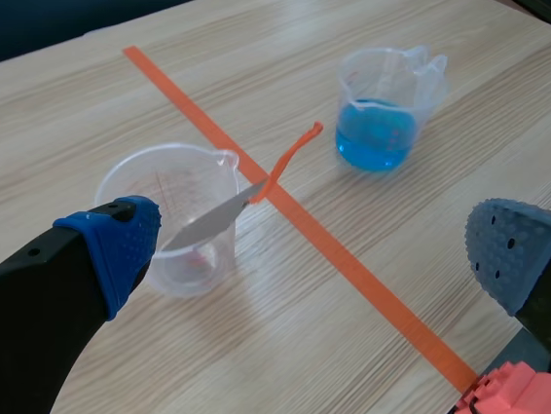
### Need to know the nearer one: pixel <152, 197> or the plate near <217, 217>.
the plate near <217, 217>

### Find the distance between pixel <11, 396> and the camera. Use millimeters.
~64 millimeters

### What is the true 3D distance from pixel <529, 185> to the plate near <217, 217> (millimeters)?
~331 millimeters

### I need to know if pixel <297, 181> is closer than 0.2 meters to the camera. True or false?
false

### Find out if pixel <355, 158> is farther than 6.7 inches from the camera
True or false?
true

